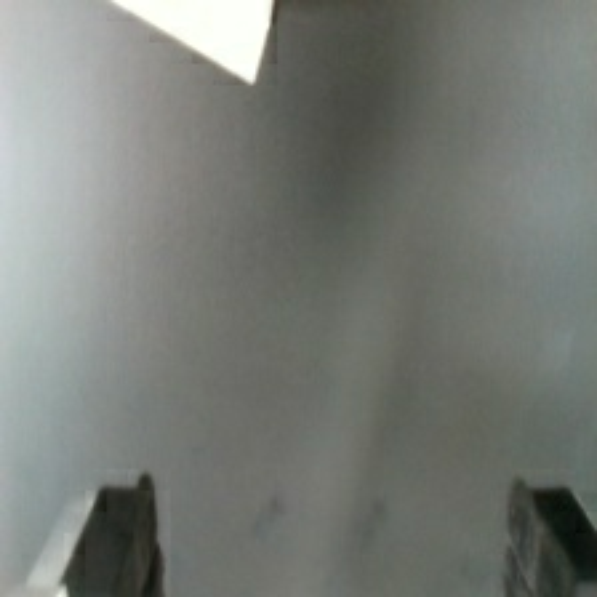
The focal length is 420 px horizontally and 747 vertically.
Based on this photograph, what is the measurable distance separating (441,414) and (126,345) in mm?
110

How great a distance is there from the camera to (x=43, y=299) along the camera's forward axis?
0.448ft

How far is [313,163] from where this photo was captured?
0.13m

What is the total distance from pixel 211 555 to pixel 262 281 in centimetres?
7.0

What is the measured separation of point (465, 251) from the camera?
0.446 feet

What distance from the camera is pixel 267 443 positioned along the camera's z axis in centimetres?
15.3

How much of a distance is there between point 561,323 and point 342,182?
8.0cm

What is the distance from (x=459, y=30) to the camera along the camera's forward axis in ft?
0.39

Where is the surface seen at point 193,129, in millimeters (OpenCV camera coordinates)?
(-32, -27, 124)

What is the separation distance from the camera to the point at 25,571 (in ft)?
0.54

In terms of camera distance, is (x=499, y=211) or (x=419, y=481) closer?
(x=499, y=211)

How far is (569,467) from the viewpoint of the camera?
6.23 inches

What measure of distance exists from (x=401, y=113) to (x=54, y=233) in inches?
4.25

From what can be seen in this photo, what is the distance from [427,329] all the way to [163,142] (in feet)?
0.30

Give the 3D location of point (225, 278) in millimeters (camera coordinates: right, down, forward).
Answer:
(-25, -3, 136)

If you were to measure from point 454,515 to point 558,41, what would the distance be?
9.9 cm

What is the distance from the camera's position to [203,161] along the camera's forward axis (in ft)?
0.41

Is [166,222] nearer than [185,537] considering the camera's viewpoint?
Yes

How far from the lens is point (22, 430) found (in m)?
0.15

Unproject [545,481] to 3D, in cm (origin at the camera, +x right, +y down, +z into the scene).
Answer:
(9.2, 4.0, 16.0)

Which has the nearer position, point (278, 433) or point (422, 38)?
point (422, 38)
